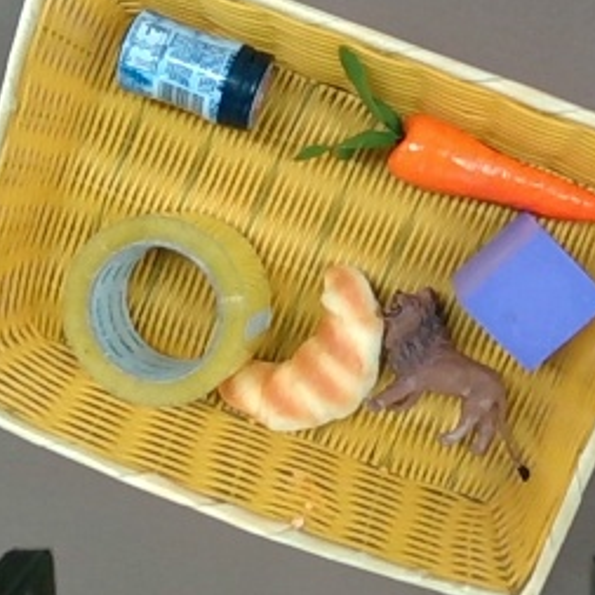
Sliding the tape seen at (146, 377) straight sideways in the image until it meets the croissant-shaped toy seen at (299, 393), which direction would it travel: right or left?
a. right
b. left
a
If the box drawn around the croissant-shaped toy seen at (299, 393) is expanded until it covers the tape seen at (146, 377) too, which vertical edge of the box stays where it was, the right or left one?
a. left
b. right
b
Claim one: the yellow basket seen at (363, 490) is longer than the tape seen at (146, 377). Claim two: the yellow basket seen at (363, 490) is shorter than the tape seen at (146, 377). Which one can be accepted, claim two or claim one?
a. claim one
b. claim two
a
